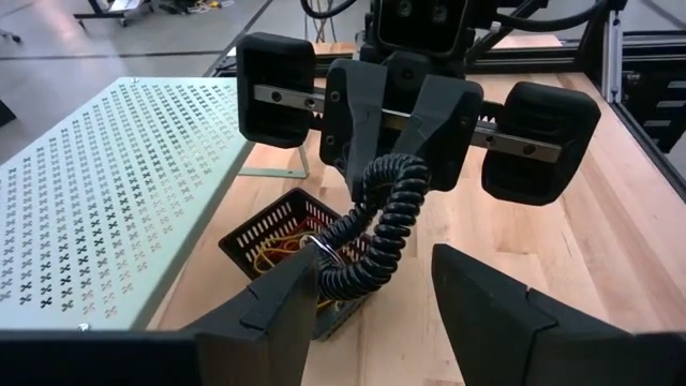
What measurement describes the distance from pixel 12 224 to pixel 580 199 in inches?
22.85

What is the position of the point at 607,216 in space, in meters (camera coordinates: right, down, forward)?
(0.314, 0.024, 0.413)

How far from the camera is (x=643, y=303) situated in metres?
0.334

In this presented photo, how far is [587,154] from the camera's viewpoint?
49.5cm

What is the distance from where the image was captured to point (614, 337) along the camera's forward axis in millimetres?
45

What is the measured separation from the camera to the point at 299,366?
82 millimetres

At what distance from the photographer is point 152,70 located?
9.961ft

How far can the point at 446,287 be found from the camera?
0.309ft

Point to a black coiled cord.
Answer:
(390,231)

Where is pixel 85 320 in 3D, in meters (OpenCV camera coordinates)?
(-0.156, 0.074, 0.205)

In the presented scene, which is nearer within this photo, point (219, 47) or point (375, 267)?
point (375, 267)

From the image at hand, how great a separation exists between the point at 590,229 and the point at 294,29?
11.418 feet

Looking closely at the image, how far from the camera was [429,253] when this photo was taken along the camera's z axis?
0.400 metres

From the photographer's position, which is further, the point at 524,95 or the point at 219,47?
the point at 219,47

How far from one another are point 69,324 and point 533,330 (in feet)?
0.819

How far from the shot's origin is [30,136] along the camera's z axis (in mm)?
2433

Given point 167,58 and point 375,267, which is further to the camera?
point 167,58

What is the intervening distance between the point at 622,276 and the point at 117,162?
0.511 metres
